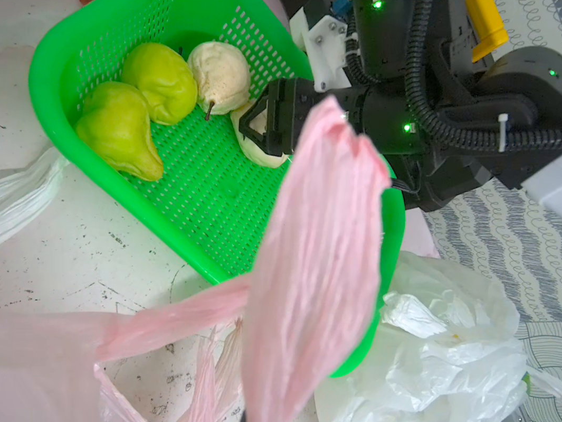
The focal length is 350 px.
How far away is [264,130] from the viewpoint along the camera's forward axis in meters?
0.38

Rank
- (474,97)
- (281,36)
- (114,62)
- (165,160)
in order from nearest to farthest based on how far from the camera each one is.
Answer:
1. (474,97)
2. (114,62)
3. (165,160)
4. (281,36)

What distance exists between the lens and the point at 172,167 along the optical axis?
1.232 ft

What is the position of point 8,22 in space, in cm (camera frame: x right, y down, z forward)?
(-24.9, -16.0, 31.6)

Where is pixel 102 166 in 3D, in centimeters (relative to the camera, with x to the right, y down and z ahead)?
(-12.5, -2.9, 24.3)

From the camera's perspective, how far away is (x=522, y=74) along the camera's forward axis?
0.22 m

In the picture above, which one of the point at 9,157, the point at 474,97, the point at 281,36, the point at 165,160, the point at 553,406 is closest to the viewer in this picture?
the point at 474,97

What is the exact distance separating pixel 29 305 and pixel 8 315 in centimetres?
1.7

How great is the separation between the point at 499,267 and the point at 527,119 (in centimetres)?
55.4

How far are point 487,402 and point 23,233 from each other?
448 millimetres

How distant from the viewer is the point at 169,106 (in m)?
0.35

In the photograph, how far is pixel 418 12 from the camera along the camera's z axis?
0.24 m

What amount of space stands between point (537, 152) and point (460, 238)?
1.758 ft

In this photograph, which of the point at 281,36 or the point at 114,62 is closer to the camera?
the point at 114,62

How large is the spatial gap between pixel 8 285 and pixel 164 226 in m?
0.14

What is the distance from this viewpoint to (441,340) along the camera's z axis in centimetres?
36.2

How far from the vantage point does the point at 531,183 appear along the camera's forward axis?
0.24 metres

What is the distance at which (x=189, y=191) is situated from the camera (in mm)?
382

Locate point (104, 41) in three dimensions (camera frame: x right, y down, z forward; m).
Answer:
(-0.145, -0.129, 0.288)

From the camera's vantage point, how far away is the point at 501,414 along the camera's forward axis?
0.37 metres

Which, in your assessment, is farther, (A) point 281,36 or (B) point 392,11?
(A) point 281,36

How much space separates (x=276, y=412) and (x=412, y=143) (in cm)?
23.5

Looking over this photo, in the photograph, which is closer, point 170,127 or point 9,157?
point 9,157
